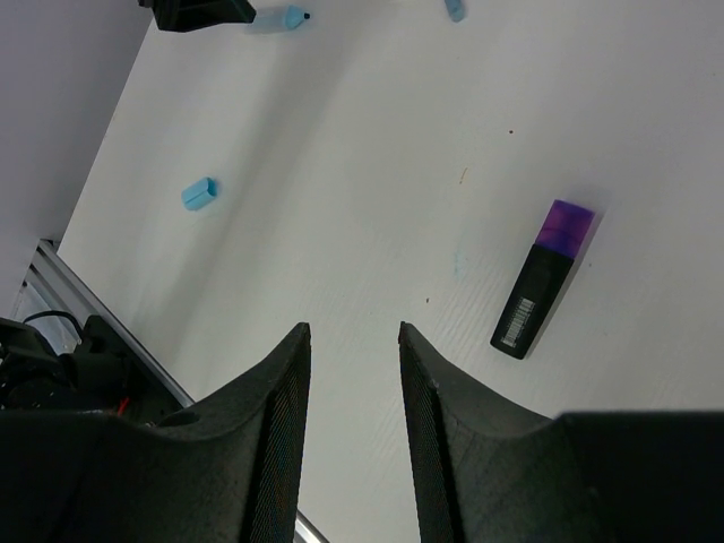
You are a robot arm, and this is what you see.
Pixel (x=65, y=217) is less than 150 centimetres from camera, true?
yes

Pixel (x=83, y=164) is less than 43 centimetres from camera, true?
no

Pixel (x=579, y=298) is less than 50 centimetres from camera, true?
yes

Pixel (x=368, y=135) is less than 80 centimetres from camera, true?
yes

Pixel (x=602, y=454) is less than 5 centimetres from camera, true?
yes

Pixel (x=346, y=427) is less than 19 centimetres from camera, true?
no

